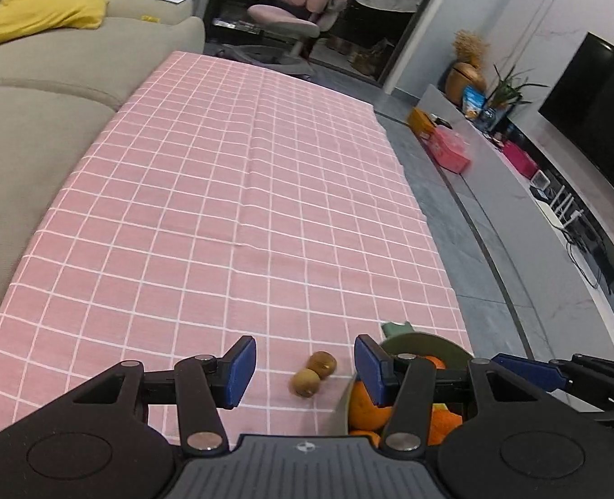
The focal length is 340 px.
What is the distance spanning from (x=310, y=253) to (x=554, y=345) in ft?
4.570

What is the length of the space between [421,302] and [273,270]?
0.217 metres

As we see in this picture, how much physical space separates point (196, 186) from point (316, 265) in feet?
0.647

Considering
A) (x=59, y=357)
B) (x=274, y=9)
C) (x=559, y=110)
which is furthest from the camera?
(x=274, y=9)

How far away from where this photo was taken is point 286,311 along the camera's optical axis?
365mm

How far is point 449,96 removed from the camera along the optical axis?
2.233 m

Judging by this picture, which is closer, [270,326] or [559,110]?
[270,326]

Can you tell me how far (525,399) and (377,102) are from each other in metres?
2.706

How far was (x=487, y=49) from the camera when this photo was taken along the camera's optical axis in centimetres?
208.6

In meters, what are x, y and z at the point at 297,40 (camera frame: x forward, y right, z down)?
(2.000, -0.062, -1.435)

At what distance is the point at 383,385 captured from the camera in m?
0.099

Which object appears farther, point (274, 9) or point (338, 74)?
point (338, 74)

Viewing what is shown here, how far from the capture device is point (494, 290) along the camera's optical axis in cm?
129.5

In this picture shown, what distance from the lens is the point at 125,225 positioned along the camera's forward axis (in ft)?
1.169

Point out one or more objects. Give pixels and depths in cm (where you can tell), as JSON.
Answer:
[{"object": "pink checked tablecloth", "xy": [231, 214], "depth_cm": 43.2}, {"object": "beige sofa", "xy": [9, 151]}, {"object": "green bowl", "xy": [421, 345], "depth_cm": 30.9}]

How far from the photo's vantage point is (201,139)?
1.721 ft

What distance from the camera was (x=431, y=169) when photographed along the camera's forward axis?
187.7cm

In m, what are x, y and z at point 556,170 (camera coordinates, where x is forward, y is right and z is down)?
(1.512, 1.436, -0.467)
